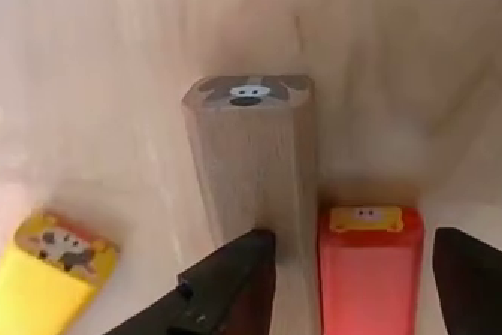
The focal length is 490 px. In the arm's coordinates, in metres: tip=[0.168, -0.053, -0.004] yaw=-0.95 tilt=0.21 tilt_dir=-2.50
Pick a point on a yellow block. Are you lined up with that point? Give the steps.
Yellow block: pixel (33, 287)
Where the gripper would land: (364, 254)
Error right in the picture: about -0.084 m
Error up in the picture: about -0.016 m
Picture right, in the arm's axes = (cos(yaw), sin(yaw)) = (cos(-0.95), sin(-0.95)) = (0.582, -0.813)
Picture up, in the arm's axes = (-sin(yaw), cos(yaw)) = (0.813, 0.582)
Move = error right * picture right + error up * picture up = -0.084 * (0.582, -0.813) + (-0.016) * (0.813, 0.582) = (-0.062, 0.059) m
Goal = tip + move = (0.168, -0.053) + (-0.062, 0.059) = (0.106, 0.006) m
Length of the move = sqrt((-0.062)^2 + 0.059^2) = 0.086 m
Lined up (within 0.02 m)? 0.086 >= 0.02, so no
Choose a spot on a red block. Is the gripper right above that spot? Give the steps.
Red block: pixel (369, 308)
Where the gripper would land: (364, 254)
Error right in the picture: about 0.001 m
Error up in the picture: about -0.017 m
Picture right, in the arm's axes = (cos(yaw), sin(yaw)) = (cos(-0.95), sin(-0.95)) = (0.582, -0.813)
Picture up, in the arm's axes = (-sin(yaw), cos(yaw)) = (0.813, 0.582)
Move = error right * picture right + error up * picture up = 0.001 * (0.582, -0.813) + (-0.017) * (0.813, 0.582) = (-0.013, -0.011) m
Goal = tip + move = (0.168, -0.053) + (-0.013, -0.011) = (0.155, -0.064) m
Length of the move = sqrt((-0.013)^2 + (-0.011)^2) = 0.017 m
Lined up (within 0.02 m)? 0.017 < 0.02, so yes
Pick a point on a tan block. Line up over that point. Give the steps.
Tan block: pixel (251, 189)
Where the gripper would land: (364, 254)
Error right in the picture: about -0.024 m
Error up in the picture: about 0.017 m
Picture right, in the arm's axes = (cos(yaw), sin(yaw)) = (cos(-0.95), sin(-0.95)) = (0.582, -0.813)
Picture up, in the arm's axes = (-sin(yaw), cos(yaw)) = (0.813, 0.582)
Move = error right * picture right + error up * picture up = -0.024 * (0.582, -0.813) + 0.017 * (0.813, 0.582) = (0.000, 0.029) m
Goal = tip + move = (0.168, -0.053) + (0.000, 0.029) = (0.168, -0.024) m
Length of the move = sqrt(0.000^2 + 0.029^2) = 0.029 m
Already lined up (within 0.02 m)? 0.029 >= 0.02, so no
